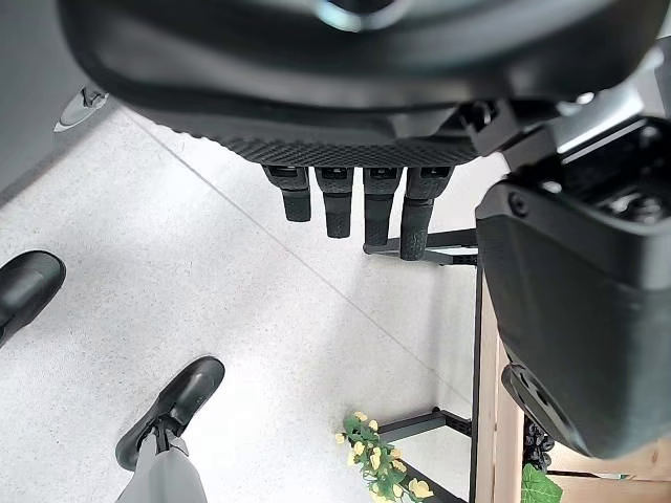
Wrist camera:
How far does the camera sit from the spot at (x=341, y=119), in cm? Estimated at 5.7cm.
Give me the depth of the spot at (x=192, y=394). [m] Around 0.519m.
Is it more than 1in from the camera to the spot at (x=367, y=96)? Yes
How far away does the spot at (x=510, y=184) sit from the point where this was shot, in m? Roughly 0.061m from the viewpoint.
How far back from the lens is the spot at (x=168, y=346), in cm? I'd estimate 53.4cm.
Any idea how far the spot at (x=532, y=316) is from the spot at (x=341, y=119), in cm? It comes to 5.9cm.
